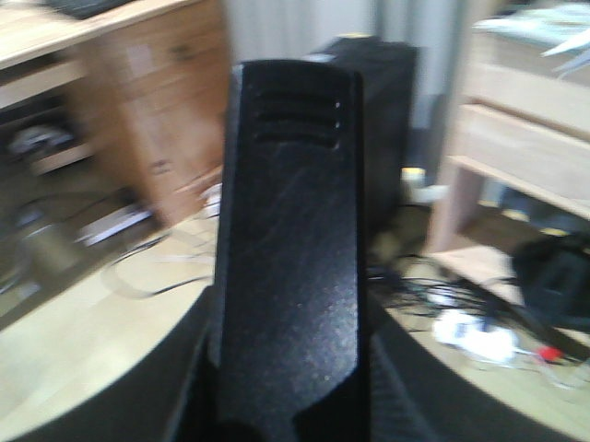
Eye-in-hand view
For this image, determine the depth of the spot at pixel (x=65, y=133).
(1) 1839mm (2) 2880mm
(1) 1839mm
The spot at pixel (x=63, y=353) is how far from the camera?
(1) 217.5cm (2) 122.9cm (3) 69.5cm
(2) 122.9cm
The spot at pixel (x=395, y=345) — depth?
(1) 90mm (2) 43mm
(1) 90mm
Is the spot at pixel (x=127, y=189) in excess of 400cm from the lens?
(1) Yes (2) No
(2) No
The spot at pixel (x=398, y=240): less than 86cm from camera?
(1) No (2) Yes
(1) No
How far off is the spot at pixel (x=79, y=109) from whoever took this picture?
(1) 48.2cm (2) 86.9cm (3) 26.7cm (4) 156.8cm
(4) 156.8cm
